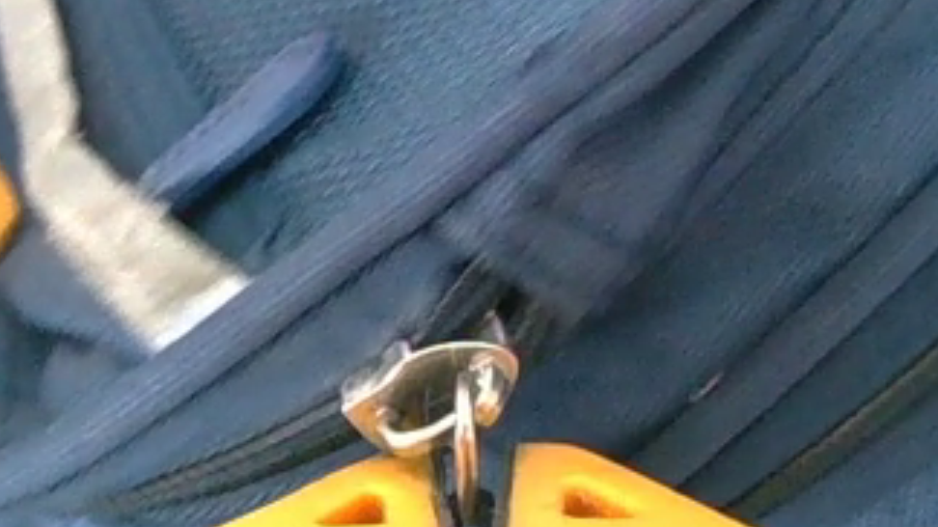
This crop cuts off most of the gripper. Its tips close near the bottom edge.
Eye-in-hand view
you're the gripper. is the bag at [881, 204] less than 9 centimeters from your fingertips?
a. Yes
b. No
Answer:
a. Yes
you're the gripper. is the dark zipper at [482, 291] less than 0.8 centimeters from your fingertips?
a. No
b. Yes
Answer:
a. No
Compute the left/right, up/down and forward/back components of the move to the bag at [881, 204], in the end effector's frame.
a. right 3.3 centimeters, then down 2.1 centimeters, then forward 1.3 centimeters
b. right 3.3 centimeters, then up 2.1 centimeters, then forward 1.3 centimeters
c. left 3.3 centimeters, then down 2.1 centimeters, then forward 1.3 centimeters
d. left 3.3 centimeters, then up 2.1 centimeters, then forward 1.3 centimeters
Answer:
b. right 3.3 centimeters, then up 2.1 centimeters, then forward 1.3 centimeters
